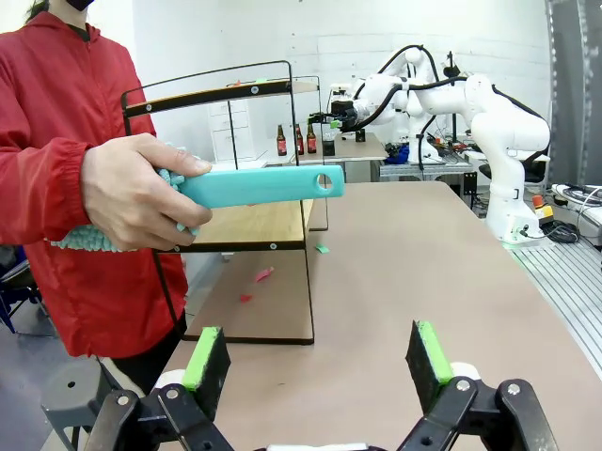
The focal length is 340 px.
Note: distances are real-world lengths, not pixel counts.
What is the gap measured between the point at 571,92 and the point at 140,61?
4.579 meters

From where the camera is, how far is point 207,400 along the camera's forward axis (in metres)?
0.107

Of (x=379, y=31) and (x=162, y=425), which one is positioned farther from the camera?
(x=379, y=31)

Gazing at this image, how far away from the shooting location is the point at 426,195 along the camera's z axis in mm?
999

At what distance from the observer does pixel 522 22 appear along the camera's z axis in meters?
2.946

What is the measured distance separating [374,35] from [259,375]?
11.730 ft

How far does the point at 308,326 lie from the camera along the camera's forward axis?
500 millimetres

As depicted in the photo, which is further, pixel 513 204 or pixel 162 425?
pixel 513 204

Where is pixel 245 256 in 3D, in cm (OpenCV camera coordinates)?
(-13.3, 5.3, 72.7)

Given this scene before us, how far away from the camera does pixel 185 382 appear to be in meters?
0.101

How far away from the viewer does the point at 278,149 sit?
217.5 centimetres

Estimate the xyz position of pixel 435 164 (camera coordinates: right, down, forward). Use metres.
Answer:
(0.804, -0.415, 1.996)

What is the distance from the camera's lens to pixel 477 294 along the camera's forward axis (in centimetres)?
52.5

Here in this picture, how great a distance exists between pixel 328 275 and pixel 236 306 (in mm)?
179

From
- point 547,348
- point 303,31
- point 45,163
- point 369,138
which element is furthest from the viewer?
point 303,31

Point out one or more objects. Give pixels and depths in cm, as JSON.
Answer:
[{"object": "teal microfibre duster", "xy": [264, 184], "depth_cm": 28.2}]

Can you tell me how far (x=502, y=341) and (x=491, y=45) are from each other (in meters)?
3.975

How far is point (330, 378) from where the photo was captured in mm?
399
